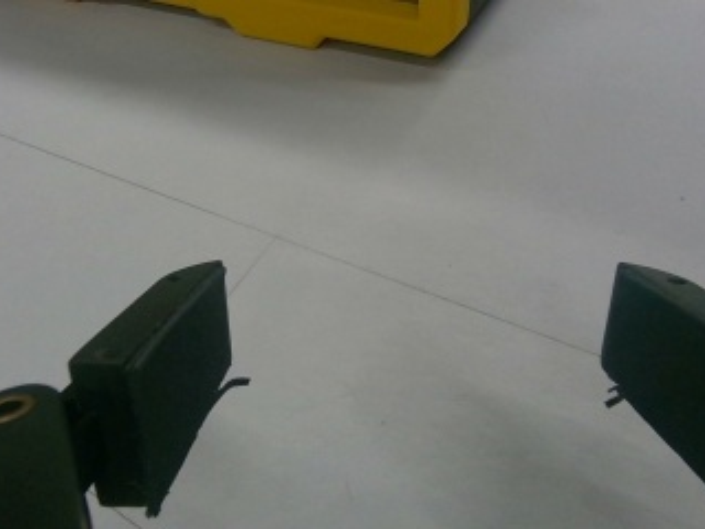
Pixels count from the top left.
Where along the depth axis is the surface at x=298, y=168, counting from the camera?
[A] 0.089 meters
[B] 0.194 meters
[B] 0.194 meters
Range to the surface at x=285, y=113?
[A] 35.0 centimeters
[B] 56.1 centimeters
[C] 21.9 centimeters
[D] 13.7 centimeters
[C] 21.9 centimeters
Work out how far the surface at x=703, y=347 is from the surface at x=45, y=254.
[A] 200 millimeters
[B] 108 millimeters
[A] 200 millimeters
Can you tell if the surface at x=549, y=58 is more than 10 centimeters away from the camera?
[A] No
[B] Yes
[B] Yes
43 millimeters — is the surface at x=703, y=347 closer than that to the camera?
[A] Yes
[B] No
[B] No
